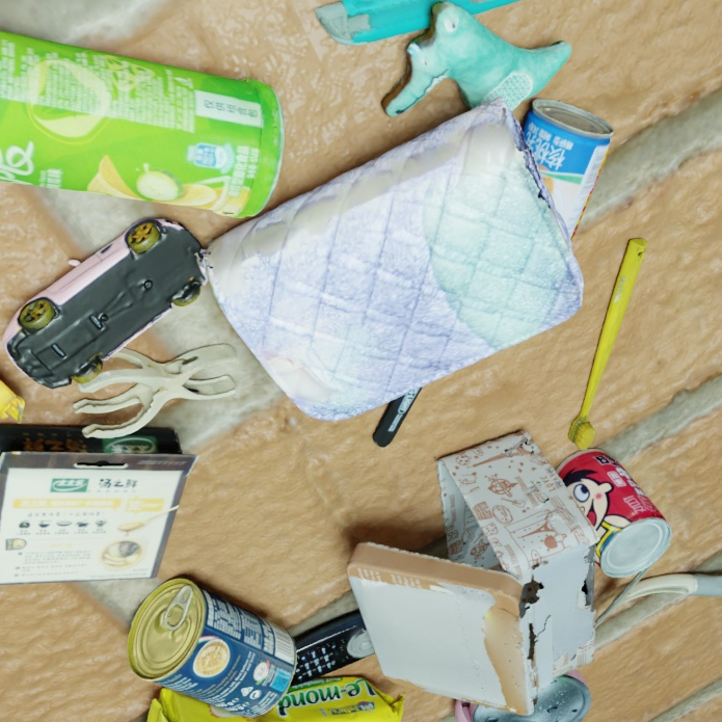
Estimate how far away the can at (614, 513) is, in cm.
79.4
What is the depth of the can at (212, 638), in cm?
72.5
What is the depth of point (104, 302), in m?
0.522
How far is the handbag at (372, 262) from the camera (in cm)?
55.5
